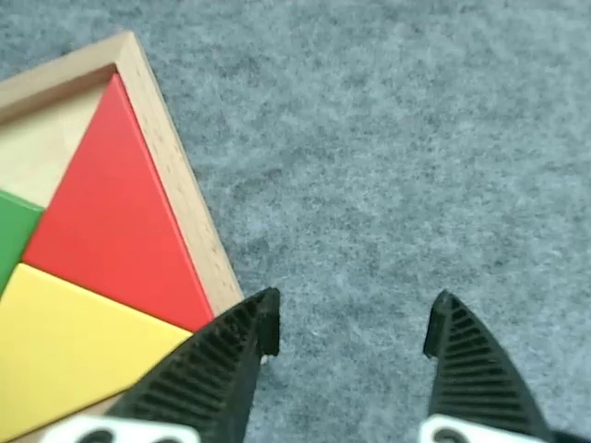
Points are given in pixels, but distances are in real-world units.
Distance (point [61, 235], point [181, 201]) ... 0.039 metres
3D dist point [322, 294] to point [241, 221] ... 0.037 metres
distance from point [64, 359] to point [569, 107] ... 0.188 metres
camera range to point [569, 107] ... 0.149 metres
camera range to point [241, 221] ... 0.143 metres
